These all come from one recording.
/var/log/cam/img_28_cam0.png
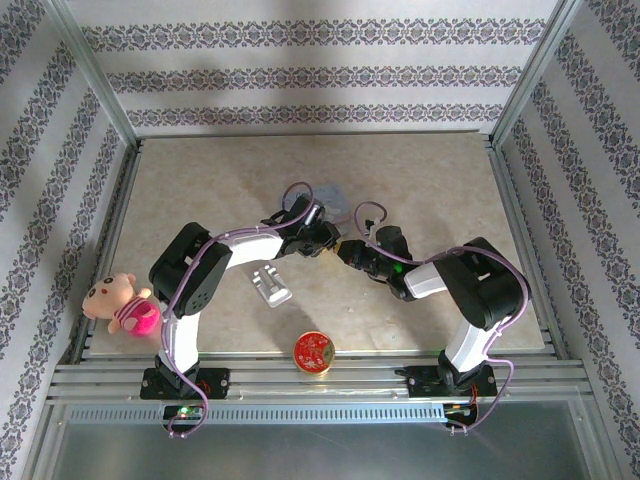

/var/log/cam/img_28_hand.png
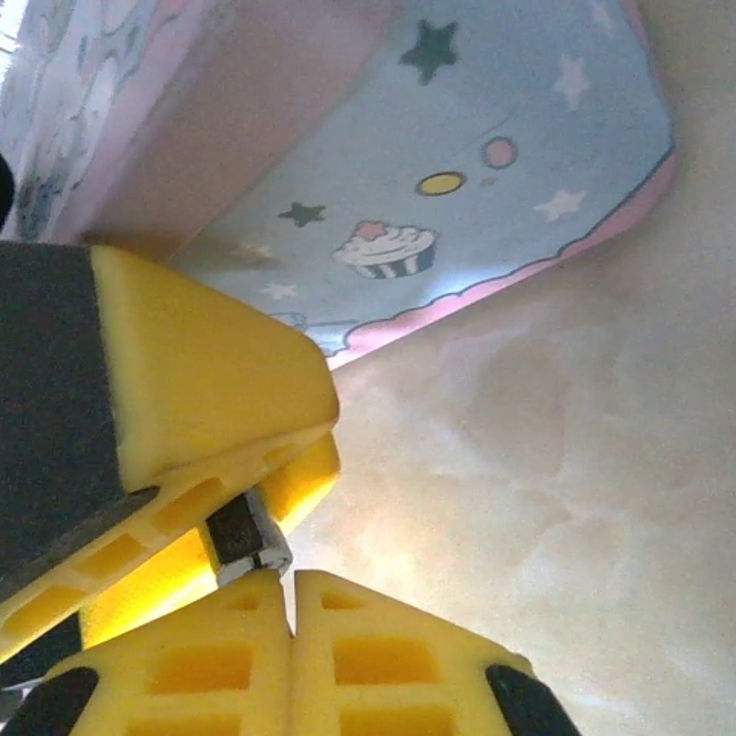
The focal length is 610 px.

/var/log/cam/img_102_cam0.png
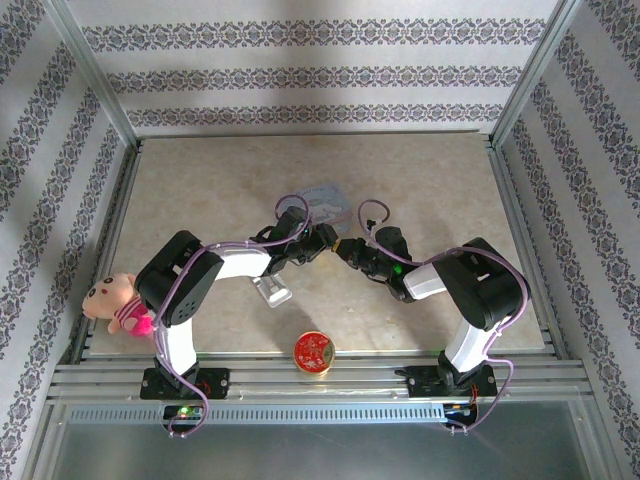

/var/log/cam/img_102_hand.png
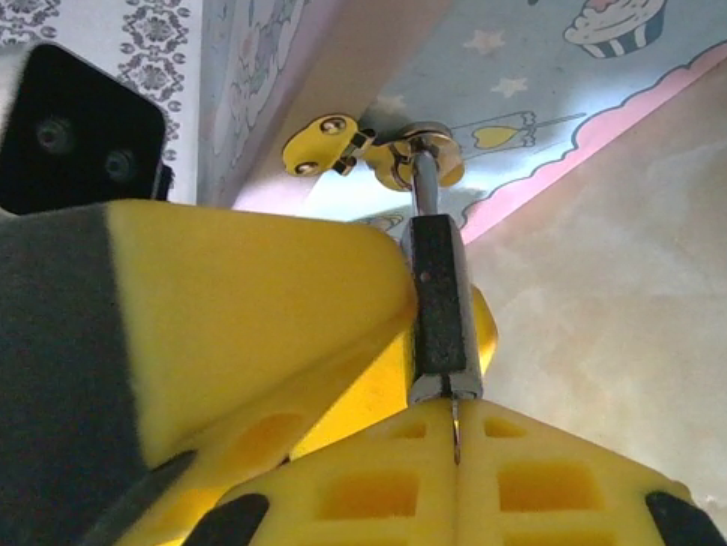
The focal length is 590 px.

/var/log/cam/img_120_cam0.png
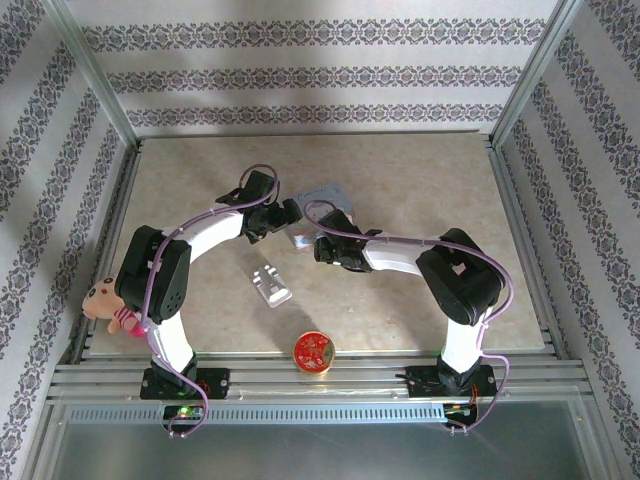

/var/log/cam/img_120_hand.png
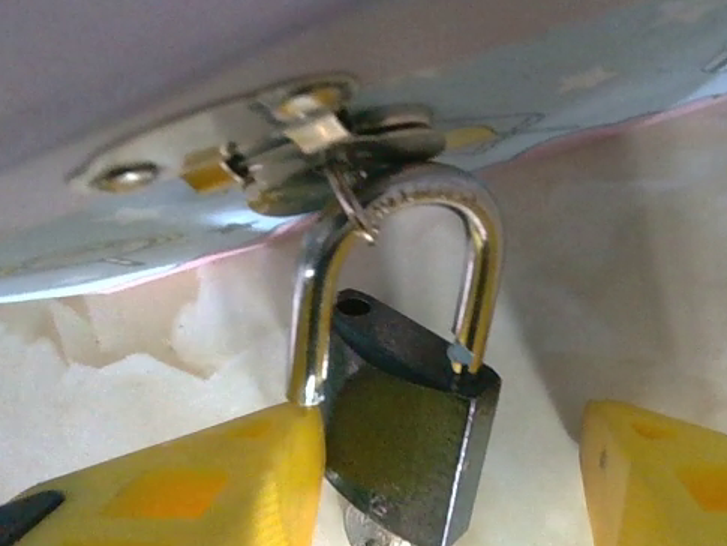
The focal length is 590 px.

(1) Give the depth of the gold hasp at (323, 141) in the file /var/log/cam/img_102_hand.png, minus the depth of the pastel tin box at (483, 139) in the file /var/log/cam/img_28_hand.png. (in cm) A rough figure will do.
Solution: 3 centimeters
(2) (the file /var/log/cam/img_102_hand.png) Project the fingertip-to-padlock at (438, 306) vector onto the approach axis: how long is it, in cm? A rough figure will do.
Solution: About 1 centimeter
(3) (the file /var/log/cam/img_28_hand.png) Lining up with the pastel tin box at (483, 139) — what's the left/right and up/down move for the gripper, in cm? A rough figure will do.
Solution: Right 2 centimeters, up 7 centimeters
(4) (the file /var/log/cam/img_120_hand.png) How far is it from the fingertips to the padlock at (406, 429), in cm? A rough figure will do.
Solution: About 1 centimeter
